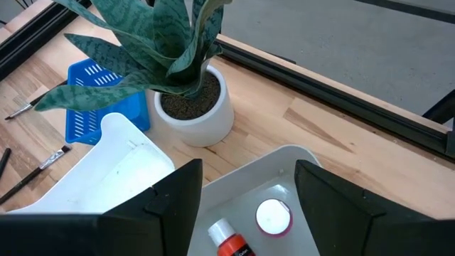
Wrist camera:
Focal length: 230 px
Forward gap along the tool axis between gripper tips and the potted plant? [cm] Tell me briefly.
Around 12 centimetres to go.
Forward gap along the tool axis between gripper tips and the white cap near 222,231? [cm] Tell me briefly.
Around 10 centimetres to go.
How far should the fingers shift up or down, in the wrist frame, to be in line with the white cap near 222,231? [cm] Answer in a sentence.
You need 14 centimetres down.
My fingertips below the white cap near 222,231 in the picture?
No.
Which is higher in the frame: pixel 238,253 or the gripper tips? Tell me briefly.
In the frame, the gripper tips appear higher than pixel 238,253.
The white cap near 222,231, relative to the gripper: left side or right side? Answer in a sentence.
That's left.
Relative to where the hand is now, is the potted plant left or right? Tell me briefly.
Easy: left.
